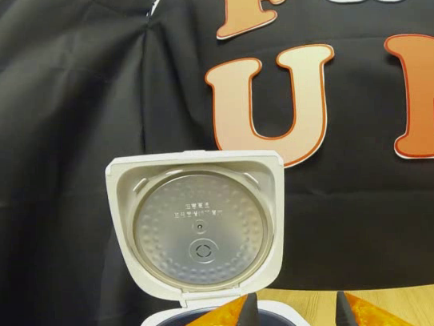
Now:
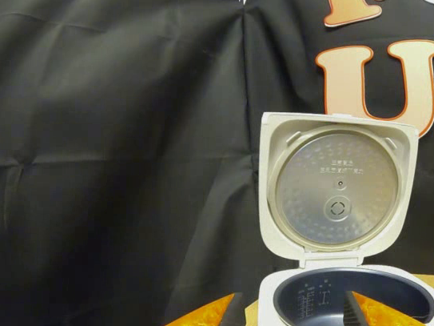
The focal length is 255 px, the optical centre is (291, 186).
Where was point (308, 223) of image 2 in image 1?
[177, 267]
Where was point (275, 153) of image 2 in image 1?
[125, 202]
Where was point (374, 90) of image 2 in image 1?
[262, 107]
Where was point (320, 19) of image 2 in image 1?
[213, 32]
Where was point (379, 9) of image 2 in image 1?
[274, 14]
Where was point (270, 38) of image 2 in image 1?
[168, 55]
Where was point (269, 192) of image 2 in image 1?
[129, 241]
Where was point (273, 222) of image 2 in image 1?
[142, 268]
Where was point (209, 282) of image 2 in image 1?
[129, 312]
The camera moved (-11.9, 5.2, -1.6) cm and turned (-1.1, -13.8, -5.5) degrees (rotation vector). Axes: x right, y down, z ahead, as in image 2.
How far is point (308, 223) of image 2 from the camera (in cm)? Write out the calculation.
Match in image 1: (177, 267)
Lens distortion: too large to triangulate
Depth by eye ≈ 37.6 cm
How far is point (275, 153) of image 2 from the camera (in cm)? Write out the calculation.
Match in image 1: (125, 202)
Lens distortion: too large to triangulate
Depth by eye ≈ 33.6 cm
